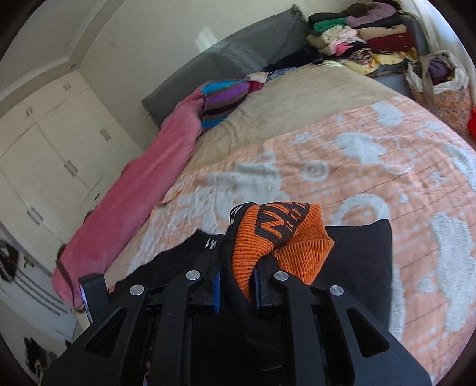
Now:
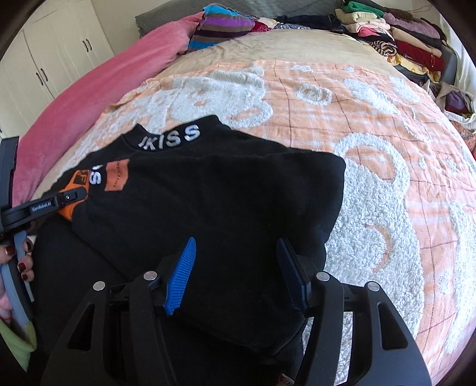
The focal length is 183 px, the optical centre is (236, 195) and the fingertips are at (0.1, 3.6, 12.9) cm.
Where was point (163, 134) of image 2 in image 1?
[220, 234]
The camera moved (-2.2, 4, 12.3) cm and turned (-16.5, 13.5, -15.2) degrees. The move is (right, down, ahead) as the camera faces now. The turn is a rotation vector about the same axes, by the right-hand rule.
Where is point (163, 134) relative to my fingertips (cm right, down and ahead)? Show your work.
Same point in image 1: (220, 234)
Lens distortion: too large to triangulate
Depth ≈ 20.8 cm
Right of the camera ≈ -9.2 cm
Down from the camera ≈ -7.7 cm
From the fingertips = (right, down, depth) − fingertips = (-9.2, -7.7, 20.8) − (0.1, 3.6, 12.9) = (-9.3, -11.3, 7.9) cm
Would closing now pinch that exact spot? no
